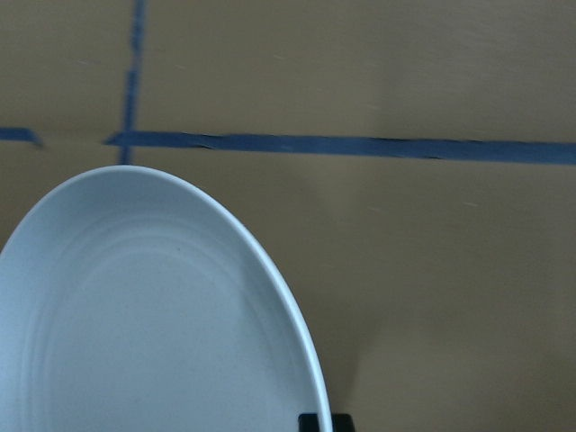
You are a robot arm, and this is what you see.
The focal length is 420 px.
**Question:** Can you tell how far the point at (319, 210) is from the camera? Tell me briefly.
**Answer:** Somewhere near 8.5 inches.

**Question:** Is the camera more than 20 inches away from the point at (331, 186)?
**Answer:** no

**Question:** Out of the point at (139, 192) and the point at (74, 138), which one is the farther away? Tell me briefly.
**Answer:** The farther one is the point at (74, 138).

**Question:** At what distance from the camera does the point at (180, 83) appear? Tell me briefly.
**Answer:** The point at (180, 83) sits about 9.9 inches away.

**Question:** how far is the point at (331, 186) from the point at (180, 83) in real life
Tell me briefly.
**Answer:** About 4.5 inches.

